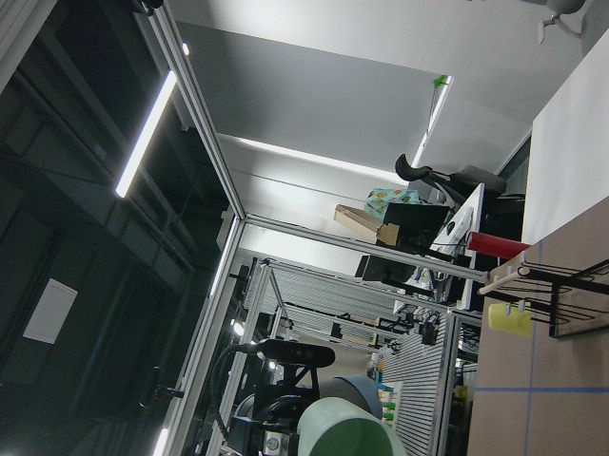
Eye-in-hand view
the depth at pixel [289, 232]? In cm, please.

165

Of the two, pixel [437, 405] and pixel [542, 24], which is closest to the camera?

pixel [437, 405]

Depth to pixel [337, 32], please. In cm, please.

321

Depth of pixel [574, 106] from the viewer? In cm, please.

143

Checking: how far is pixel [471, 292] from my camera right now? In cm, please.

216

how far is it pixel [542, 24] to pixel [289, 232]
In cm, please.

193

